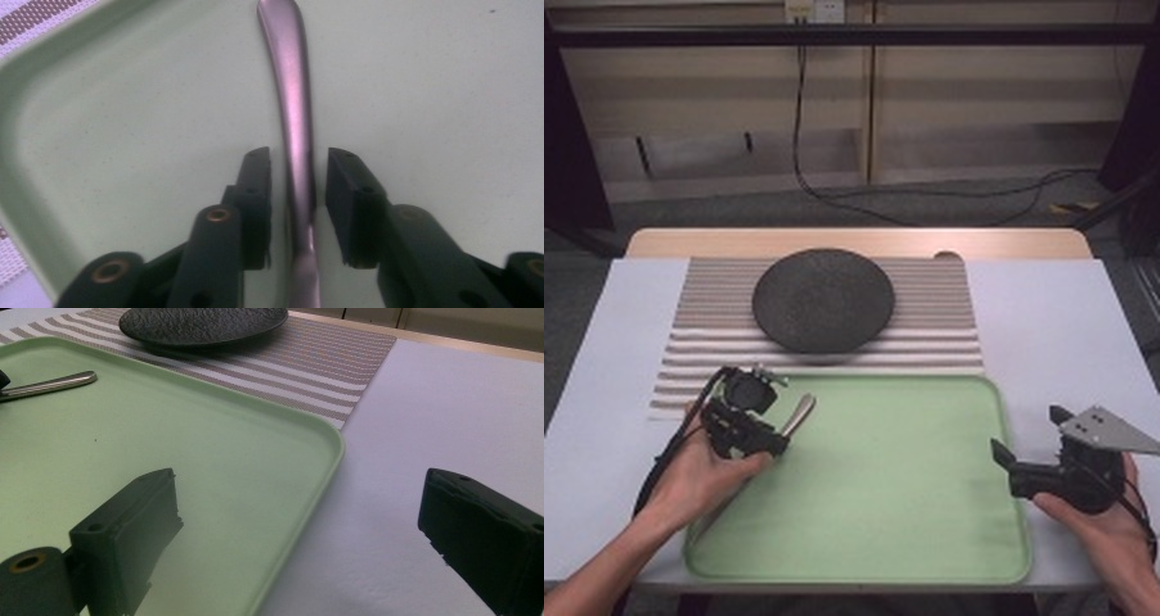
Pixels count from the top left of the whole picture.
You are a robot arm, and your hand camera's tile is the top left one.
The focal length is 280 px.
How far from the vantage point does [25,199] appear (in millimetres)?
104

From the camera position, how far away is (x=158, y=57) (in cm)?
11.6

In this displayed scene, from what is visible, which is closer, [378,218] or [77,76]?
[378,218]

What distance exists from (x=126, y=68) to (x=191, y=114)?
33 mm

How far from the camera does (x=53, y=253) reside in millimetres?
101

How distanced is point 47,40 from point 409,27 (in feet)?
0.49

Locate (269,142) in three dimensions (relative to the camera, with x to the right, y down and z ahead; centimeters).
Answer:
(-0.1, -0.5, 10.6)

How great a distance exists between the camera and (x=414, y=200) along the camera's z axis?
119 mm

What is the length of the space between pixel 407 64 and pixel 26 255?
0.541ft

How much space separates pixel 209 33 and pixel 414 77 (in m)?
0.09

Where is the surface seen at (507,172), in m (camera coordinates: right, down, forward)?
(0.105, 0.008, 0.124)

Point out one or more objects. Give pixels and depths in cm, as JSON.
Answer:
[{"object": "metal utensil handle", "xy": [294, 96], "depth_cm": 10.5}]

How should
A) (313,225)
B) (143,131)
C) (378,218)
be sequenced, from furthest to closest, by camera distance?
1. (143,131)
2. (313,225)
3. (378,218)

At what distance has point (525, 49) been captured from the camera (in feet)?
0.43

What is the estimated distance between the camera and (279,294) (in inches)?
3.71

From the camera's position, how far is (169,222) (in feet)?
0.36

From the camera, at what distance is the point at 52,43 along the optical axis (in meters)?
0.11

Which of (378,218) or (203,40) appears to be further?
(203,40)
